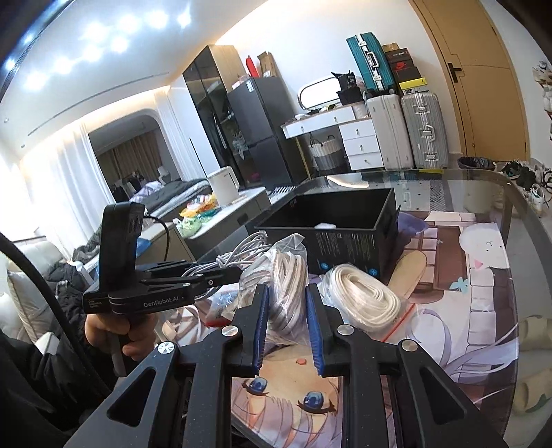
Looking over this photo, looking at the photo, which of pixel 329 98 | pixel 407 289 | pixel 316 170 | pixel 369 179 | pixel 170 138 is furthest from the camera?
pixel 170 138

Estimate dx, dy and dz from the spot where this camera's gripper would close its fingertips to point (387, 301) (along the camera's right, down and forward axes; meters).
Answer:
(0.097, 0.024, 0.053)

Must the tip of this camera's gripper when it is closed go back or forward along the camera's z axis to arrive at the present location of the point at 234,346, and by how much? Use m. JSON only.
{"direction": "back", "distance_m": 0.056}

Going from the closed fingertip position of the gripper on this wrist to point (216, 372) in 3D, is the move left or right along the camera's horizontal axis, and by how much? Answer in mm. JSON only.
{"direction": "left", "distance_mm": 24}

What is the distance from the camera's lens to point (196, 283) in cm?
18.9

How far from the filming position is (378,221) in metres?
0.21

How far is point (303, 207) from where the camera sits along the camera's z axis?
1.241ft

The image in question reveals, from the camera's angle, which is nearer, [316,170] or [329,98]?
[329,98]

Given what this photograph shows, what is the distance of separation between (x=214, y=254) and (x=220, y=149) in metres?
2.94

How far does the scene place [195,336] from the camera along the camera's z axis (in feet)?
0.81

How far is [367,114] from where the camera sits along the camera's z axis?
1.60 metres

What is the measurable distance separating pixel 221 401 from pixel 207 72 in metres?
3.34

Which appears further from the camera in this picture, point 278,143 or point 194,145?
point 194,145

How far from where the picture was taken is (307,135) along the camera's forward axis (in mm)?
2366

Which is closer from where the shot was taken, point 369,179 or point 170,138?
point 369,179

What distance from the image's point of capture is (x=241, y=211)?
45.87 inches

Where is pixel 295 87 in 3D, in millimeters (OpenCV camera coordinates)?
(116, -1878, 2135)

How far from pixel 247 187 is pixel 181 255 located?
240.3cm

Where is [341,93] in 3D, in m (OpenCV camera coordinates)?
(0.513, -1.360, 1.594)

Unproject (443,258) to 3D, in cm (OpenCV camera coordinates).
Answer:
(19.9, 2.6, 21.4)

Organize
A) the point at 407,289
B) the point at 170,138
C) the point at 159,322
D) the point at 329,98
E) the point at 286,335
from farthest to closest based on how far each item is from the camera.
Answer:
the point at 170,138 > the point at 329,98 > the point at 159,322 > the point at 407,289 > the point at 286,335

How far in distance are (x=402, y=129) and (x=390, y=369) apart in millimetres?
1951

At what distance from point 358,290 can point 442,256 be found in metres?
0.14

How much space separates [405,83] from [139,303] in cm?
210.8

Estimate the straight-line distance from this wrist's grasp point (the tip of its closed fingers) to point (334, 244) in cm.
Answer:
12.3

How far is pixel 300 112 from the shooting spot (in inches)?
89.92

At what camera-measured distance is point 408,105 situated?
127.4 centimetres
